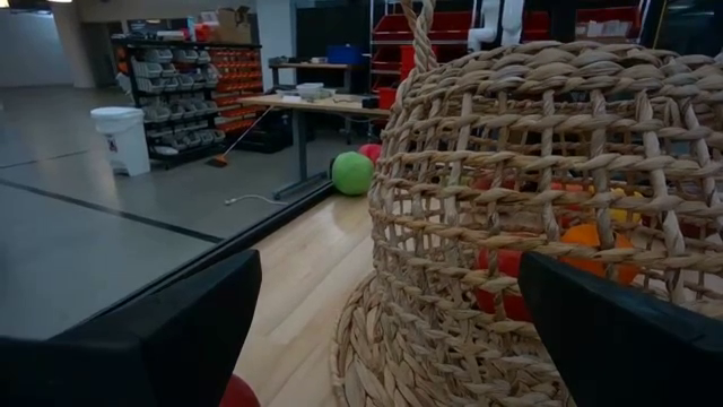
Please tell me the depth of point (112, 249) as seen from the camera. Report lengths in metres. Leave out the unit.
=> 2.002
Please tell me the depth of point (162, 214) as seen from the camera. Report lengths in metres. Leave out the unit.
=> 2.409
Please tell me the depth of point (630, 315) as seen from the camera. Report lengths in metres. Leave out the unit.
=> 0.069
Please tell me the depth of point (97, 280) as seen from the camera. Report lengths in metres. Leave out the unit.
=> 1.745
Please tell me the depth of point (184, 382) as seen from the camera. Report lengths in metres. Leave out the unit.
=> 0.068
